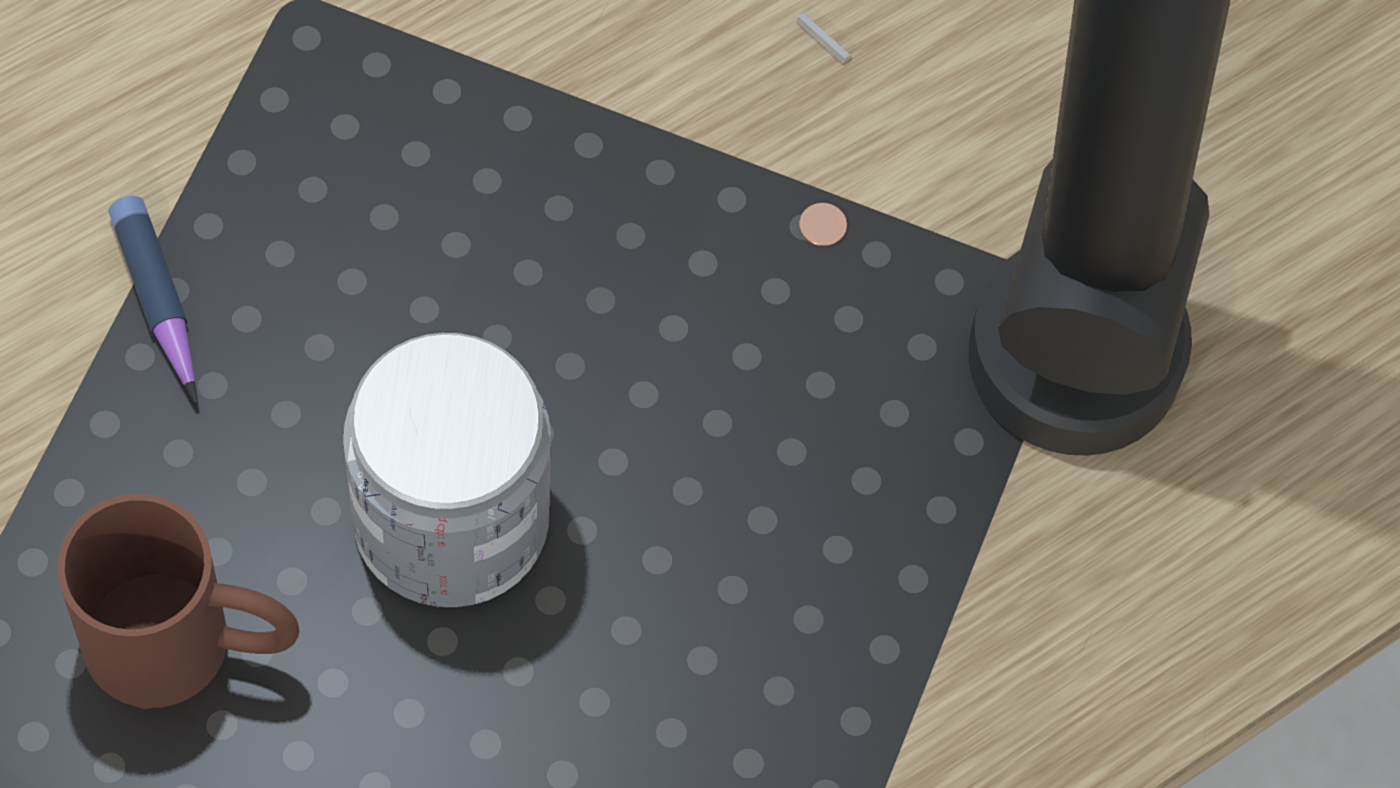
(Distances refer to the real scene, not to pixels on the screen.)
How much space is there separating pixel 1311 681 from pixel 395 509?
0.43 metres

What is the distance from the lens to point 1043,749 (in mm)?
1575

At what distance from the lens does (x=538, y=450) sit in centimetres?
150.4

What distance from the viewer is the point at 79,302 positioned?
5.389ft

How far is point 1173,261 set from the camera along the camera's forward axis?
153.8cm

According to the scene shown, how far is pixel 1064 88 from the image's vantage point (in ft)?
4.67

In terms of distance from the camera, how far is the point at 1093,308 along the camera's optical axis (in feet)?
4.98

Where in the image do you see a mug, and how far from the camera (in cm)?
(147,585), 158.2 cm

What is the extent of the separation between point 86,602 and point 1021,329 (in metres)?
0.43

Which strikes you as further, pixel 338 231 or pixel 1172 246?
pixel 338 231

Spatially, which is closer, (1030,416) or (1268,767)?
(1030,416)

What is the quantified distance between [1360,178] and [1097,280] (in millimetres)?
245

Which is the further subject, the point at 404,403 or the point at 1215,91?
the point at 1215,91

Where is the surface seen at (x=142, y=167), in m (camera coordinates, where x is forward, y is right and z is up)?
(1.673, -0.266, 0.108)

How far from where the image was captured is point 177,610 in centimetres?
157.8

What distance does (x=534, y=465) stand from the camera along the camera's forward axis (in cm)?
151.1

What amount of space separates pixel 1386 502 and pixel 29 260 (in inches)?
25.36

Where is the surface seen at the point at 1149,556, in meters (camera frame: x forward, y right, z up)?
(1.615, 0.207, -0.075)
